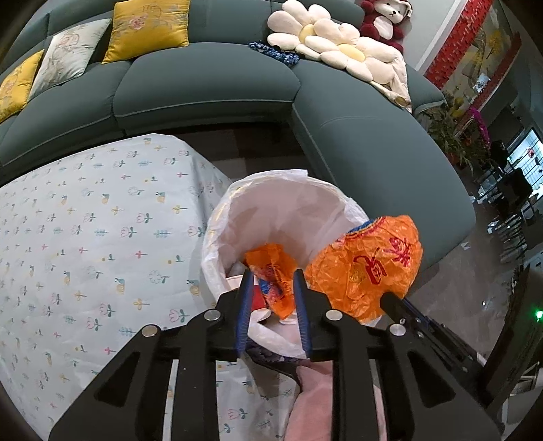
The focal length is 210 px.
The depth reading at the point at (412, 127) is 71.4 cm.
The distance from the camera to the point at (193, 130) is 95.4 cm.
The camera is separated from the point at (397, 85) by 81.8 cm.
